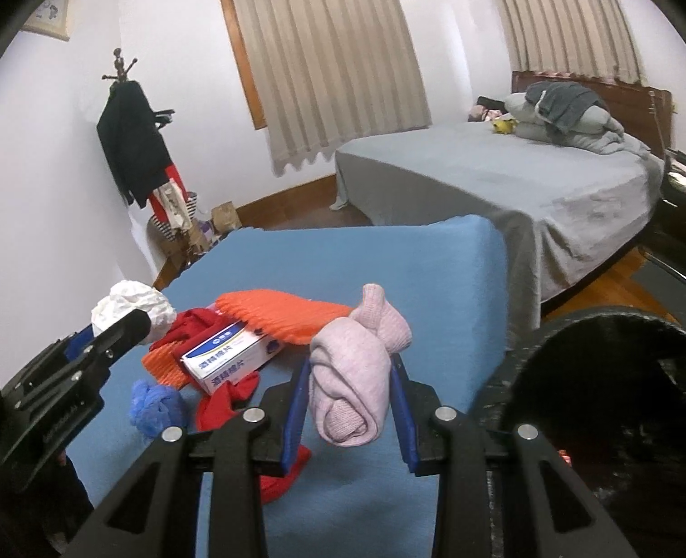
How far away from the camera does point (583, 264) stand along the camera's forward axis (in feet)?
2.256

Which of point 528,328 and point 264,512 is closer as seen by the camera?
point 264,512

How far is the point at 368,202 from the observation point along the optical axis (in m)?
1.707

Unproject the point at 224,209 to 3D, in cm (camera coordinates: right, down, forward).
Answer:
(-104.8, -61.8, 226.7)

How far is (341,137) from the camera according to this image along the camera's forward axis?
2.314 meters

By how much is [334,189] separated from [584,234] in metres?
2.187

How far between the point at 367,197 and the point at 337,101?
1.182 m

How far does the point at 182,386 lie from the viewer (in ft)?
0.912

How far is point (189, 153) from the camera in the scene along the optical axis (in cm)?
200.2

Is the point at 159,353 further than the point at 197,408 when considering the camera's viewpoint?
Yes

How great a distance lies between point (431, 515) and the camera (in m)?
0.128

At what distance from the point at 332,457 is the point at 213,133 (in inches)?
100.61

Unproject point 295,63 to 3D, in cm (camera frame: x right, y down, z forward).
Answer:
(-41.4, -184.6, 183.7)

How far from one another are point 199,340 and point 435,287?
0.912ft

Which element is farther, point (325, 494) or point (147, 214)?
point (147, 214)

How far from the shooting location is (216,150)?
208.4cm

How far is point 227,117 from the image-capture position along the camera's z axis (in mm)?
1968
